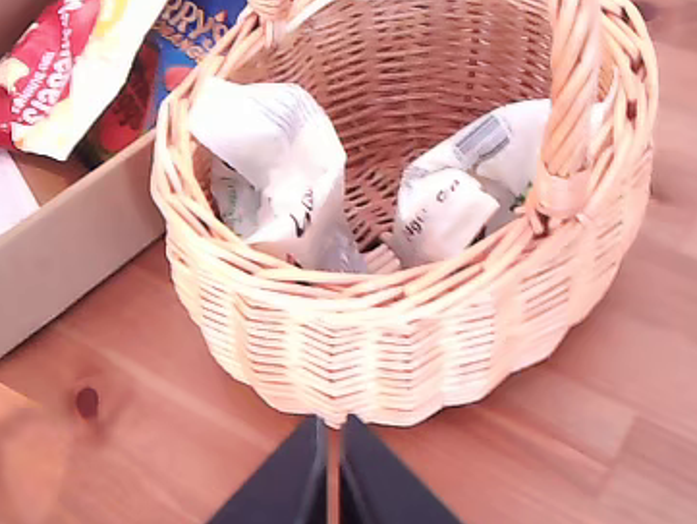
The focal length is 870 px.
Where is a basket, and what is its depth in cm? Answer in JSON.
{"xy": [410, 39], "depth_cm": 43.0}
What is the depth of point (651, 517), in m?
0.361
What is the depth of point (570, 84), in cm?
26.7
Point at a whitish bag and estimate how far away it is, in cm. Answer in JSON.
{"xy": [277, 171], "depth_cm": 36.7}
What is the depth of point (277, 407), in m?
0.385
